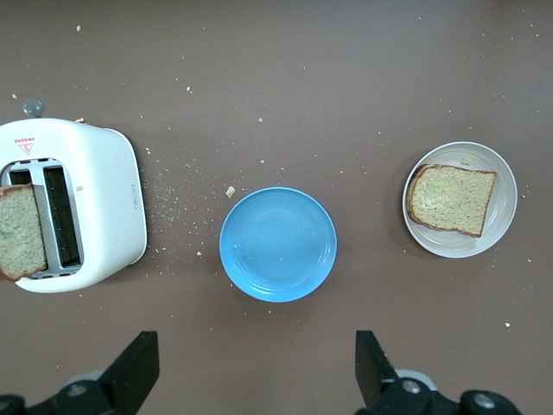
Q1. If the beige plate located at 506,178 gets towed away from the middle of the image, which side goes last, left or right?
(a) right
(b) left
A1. (b)

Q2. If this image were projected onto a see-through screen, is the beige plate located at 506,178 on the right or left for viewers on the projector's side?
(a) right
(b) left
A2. (a)

